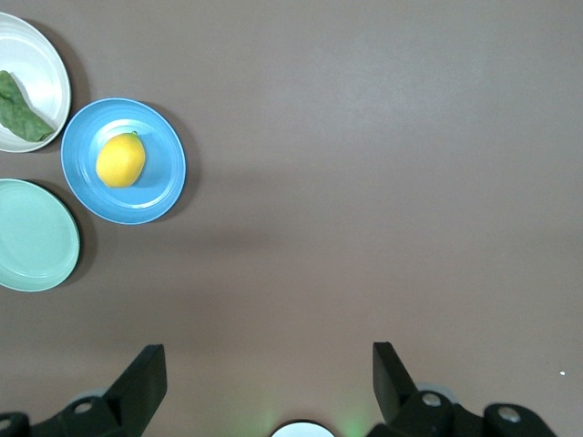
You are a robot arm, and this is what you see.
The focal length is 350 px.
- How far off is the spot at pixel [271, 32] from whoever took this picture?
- 52.3 cm
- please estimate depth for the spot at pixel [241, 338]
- 65.4 cm
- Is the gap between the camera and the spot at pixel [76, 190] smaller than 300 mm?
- nope
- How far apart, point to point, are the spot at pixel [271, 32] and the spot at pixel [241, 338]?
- 52.1 cm
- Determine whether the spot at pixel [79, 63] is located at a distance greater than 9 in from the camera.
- yep
